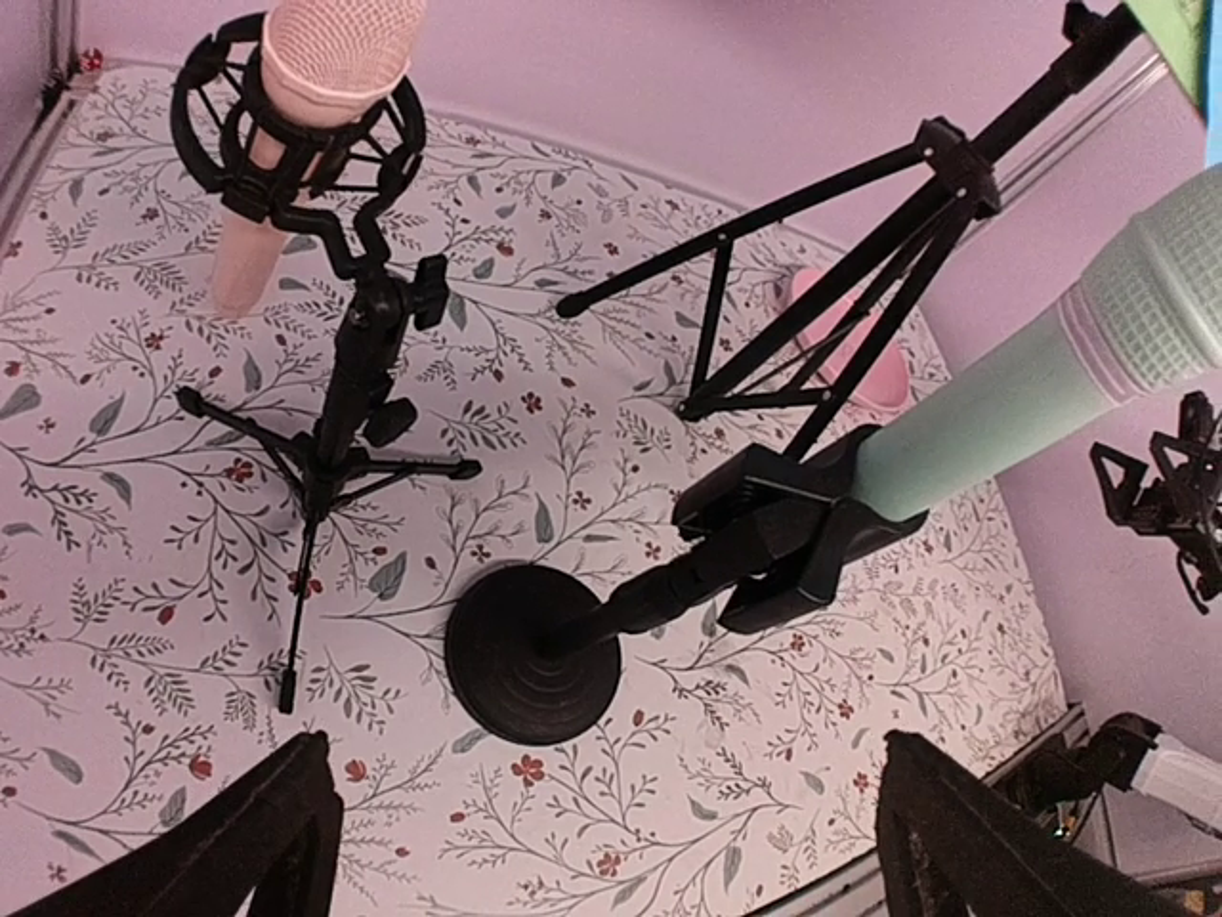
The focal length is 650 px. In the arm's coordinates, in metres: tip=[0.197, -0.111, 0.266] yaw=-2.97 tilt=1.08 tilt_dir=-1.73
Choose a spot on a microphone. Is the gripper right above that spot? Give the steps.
Microphone: at (1135, 329)
Spot straight below the gripper: (345, 778)
Gap right in the image ≈ 0.097 m
Gap up in the image ≈ 0.082 m
Image right, in the arm's axes = (cos(yaw), sin(yaw)) = (cos(-2.97), sin(-2.97)) = (-0.985, -0.171)
Image up, in the arm's axes = (-sin(yaw), cos(yaw)) = (0.171, -0.985)
Move = gap right × image right + gap up × image up = 0.097 × (-0.985, -0.171) + 0.082 × (0.171, -0.985) = (-0.082, -0.097) m
Goal = tip + move = (0.197, -0.111) + (-0.082, -0.097) = (0.115, -0.208) m
Distance to move = √((-0.082)² + (-0.097)²) = 0.127 m
Lined up (within 0.02 m)? 0.127 ≥ 0.02, so no
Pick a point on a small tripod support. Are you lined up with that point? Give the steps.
Small tripod support: at (930, 220)
Spot straight below the gripper: (345, 778)
Gap right in the image ≈ 0.219 m
Gap up in the image ≈ 0.283 m
Image right, in the arm's axes = (cos(yaw), sin(yaw)) = (cos(-2.97), sin(-2.97)) = (-0.985, -0.171)
Image up, in the arm's axes = (-sin(yaw), cos(yaw)) = (0.171, -0.985)
Move = gap right × image right + gap up × image up = 0.219 × (-0.985, -0.171) + 0.283 × (0.171, -0.985) = (-0.167, -0.316) m
Goal = tip + move = (0.197, -0.111) + (-0.167, -0.316) = (0.030, -0.427) m
Distance to move = √((-0.167)² + (-0.316)²) = 0.357 m
Lined up (within 0.02 m)? 0.357 ≥ 0.02, so no
